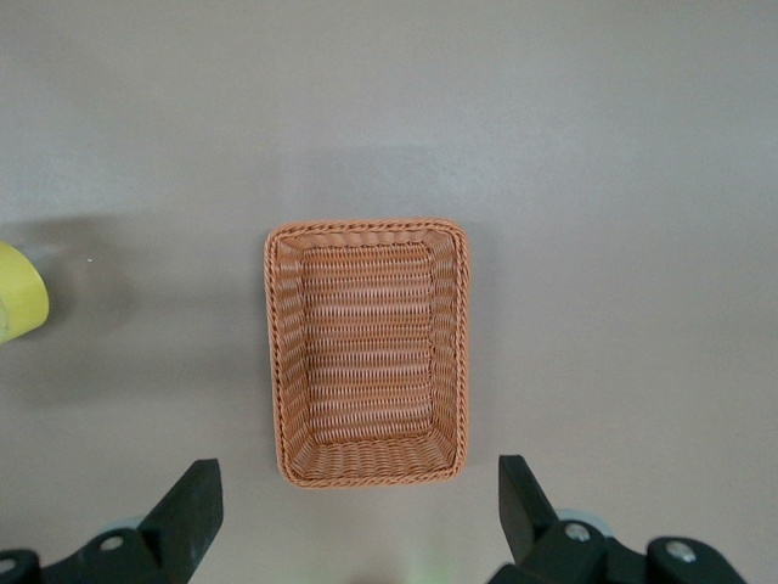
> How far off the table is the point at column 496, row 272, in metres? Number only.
0.000
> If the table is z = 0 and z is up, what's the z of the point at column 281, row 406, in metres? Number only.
0.041
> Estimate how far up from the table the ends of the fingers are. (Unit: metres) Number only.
0.463
